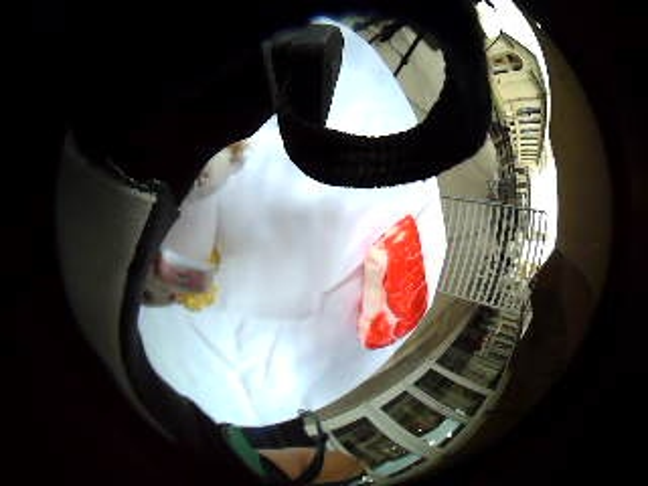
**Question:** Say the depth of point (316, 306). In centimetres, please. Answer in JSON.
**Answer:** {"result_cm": 17.0}

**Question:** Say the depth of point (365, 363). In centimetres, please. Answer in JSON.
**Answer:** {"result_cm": 21.6}

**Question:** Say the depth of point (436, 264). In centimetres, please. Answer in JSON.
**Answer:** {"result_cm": 24.4}

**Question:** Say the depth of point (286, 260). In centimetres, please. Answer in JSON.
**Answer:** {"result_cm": 15.1}

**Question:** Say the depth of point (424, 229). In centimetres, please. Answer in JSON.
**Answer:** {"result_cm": 22.6}

